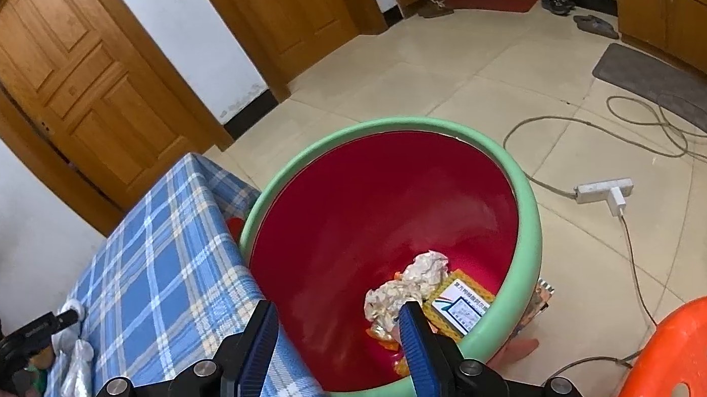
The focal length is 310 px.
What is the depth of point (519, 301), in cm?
13.3
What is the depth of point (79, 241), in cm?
138.5
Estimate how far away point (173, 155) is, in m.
1.753
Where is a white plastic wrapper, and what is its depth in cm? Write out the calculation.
Pixel: (425, 273)
Edges: (371, 332), (431, 251)
Size in pixels = √((431 − 371)² + (332 − 251)²) = 101 px
Real size ≈ 13.7 cm
Distance = focal length × real size ÷ size in pixels = 310 × 13.7 ÷ 101 = 42.0 cm
